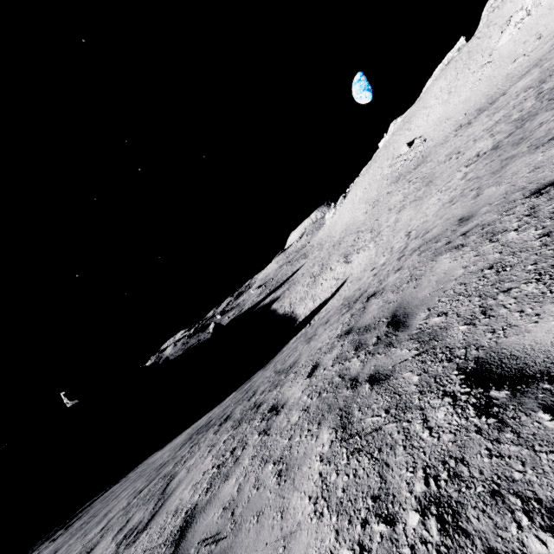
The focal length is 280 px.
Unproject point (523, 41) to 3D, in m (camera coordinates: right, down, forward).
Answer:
(32.15, -30.68, 36.16)

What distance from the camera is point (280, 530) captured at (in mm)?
2240

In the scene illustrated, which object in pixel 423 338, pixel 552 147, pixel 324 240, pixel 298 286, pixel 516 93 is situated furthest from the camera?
pixel 324 240

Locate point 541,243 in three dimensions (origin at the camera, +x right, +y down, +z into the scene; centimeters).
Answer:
(283, -36, 296)

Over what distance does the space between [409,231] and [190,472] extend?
1684 cm

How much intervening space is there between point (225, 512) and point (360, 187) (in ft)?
247

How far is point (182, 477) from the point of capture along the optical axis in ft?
20.4

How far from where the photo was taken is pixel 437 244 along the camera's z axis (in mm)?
6582

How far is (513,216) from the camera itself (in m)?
4.23

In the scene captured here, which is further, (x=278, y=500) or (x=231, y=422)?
(x=231, y=422)

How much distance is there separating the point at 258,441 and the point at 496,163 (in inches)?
518

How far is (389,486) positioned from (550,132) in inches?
418

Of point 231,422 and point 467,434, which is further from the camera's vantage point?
point 231,422

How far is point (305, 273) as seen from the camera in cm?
6119

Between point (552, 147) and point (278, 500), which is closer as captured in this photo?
point (278, 500)

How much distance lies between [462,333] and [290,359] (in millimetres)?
7389

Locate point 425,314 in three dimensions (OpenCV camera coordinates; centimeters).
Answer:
(198, 50, 370)

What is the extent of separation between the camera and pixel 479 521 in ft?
4.25

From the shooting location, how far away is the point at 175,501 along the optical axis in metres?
4.98

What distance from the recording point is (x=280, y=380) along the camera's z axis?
7.52 m

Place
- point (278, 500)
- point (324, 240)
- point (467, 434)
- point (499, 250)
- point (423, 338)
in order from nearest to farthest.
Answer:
point (467, 434) < point (278, 500) < point (423, 338) < point (499, 250) < point (324, 240)

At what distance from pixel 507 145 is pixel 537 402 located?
49.8 feet

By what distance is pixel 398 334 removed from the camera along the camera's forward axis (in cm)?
379
